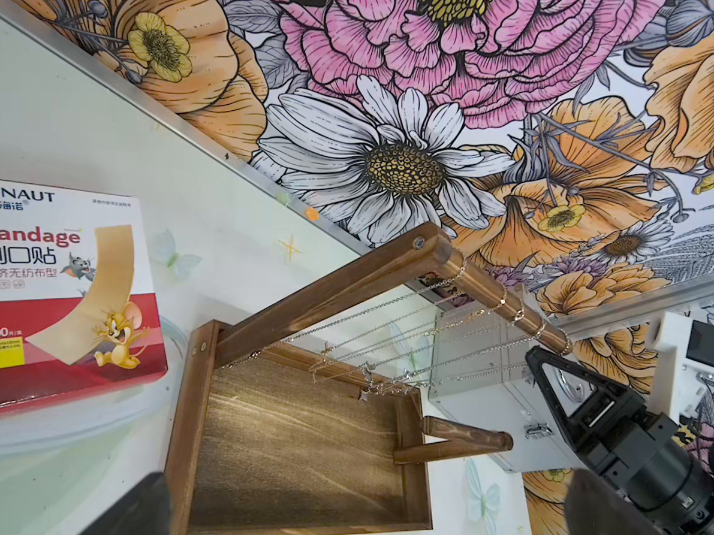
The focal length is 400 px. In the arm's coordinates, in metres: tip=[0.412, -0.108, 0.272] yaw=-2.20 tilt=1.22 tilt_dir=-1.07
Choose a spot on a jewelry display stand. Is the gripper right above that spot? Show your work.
Jewelry display stand: at (288, 461)
Where the gripper would land: (41, 517)
Error right in the picture ≈ 0.182 m
Error up in the picture ≈ 0.048 m
Picture right, in the arm's axes = (cos(yaw), sin(yaw)) = (cos(-2.20), sin(-2.20)) = (-0.589, -0.808)
Picture up, in the arm's axes = (-sin(yaw), cos(yaw)) = (0.808, -0.589)
Move = error right × picture right + error up × picture up = 0.182 × (-0.589, -0.808) + 0.048 × (0.808, -0.589) = (-0.068, -0.175) m
New position = tip + move = (0.412, -0.108) + (-0.068, -0.175) = (0.344, -0.283) m
Length of the move = √((-0.068)² + (-0.175)²) = 0.188 m
Lined up (within 0.02 m)? 0.188 ≥ 0.02, so no
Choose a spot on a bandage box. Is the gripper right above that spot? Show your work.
Bandage box: at (56, 328)
Where the gripper would land: (41, 517)
Error right in the picture ≈ -0.037 m (as if seen from straight overhead; perspective puts the point's pixel right of the landing spot)
Error up in the picture ≈ 0.093 m
Picture right, in the arm's axes = (cos(yaw), sin(yaw)) = (cos(-2.20), sin(-2.20)) = (-0.589, -0.808)
Picture up, in the arm's axes = (-sin(yaw), cos(yaw)) = (0.808, -0.589)
Move = error right × picture right + error up × picture up = -0.037 × (-0.589, -0.808) + 0.093 × (0.808, -0.589) = (0.097, -0.025) m
New position = tip + move = (0.412, -0.108) + (0.097, -0.025) = (0.509, -0.133) m
Length of the move = √(0.097² + (-0.025)²) = 0.100 m
Lined up (within 0.02 m)? 0.100 ≥ 0.02, so no
